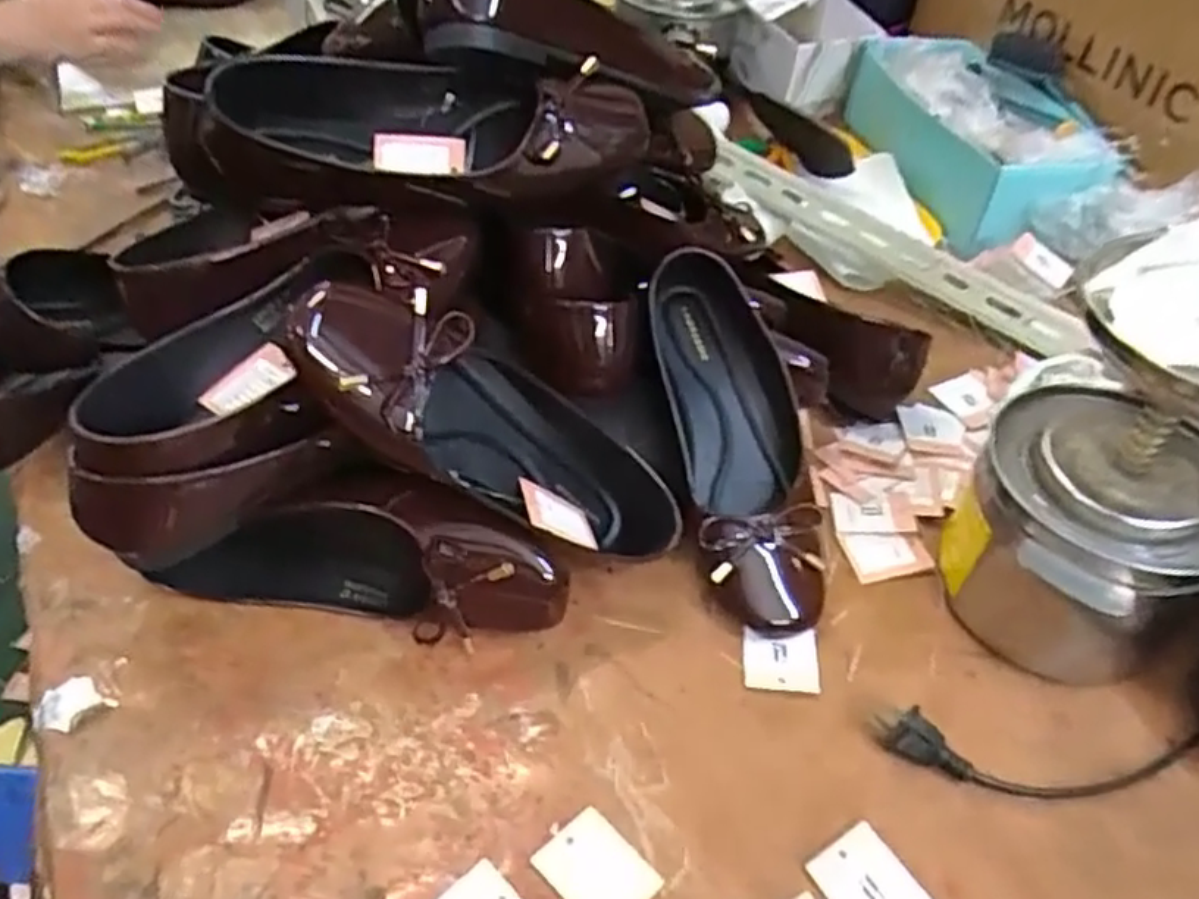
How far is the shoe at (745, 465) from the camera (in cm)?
56.7
